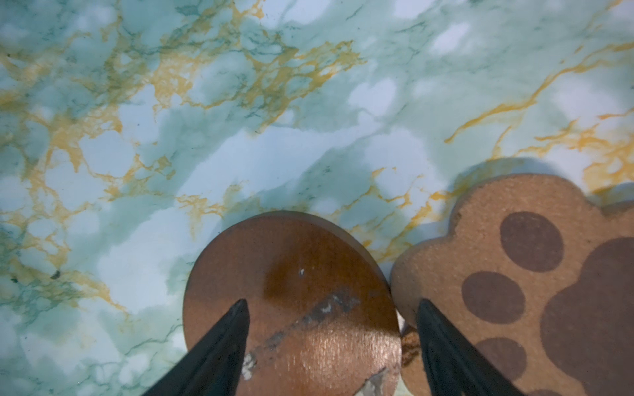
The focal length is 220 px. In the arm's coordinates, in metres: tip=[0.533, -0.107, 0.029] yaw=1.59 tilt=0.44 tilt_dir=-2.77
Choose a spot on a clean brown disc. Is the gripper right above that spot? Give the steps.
Clean brown disc: pixel (285, 260)
Going straight down, the gripper lands at: (330, 300)
Error right in the image ≈ -0.022 m
Error up in the image ≈ 0.017 m
Image right, in the arm's axes = (cos(yaw), sin(yaw)) = (cos(1.59), sin(1.59)) = (-0.019, 1.000)
Image up, in the arm's axes = (-sin(yaw), cos(yaw)) = (-1.000, -0.019)
Move = error right * image right + error up * image up = -0.022 * (-0.019, 1.000) + 0.017 * (-1.000, -0.019) = (-0.017, -0.022) m
Goal = tip + move = (0.533, -0.107) + (-0.017, -0.022) = (0.516, -0.129) m
Distance to move = sqrt((-0.017)^2 + (-0.022)^2) = 0.028 m
Lined up (within 0.02 m)? 0.028 >= 0.02, so no
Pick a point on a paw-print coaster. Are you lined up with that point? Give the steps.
Paw-print coaster: pixel (527, 275)
Going straight down, the gripper lands at: (330, 300)
Error right in the image ≈ 0.081 m
Error up in the image ≈ 0.015 m
Image right, in the arm's axes = (cos(yaw), sin(yaw)) = (cos(1.59), sin(1.59)) = (-0.019, 1.000)
Image up, in the arm's axes = (-sin(yaw), cos(yaw)) = (-1.000, -0.019)
Move = error right * image right + error up * image up = 0.081 * (-0.019, 1.000) + 0.015 * (-1.000, -0.019) = (-0.017, 0.081) m
Goal = tip + move = (0.533, -0.107) + (-0.017, 0.081) = (0.516, -0.026) m
Distance to move = sqrt((-0.017)^2 + 0.081^2) = 0.083 m
Lined up (within 0.02 m)? 0.083 >= 0.02, so no
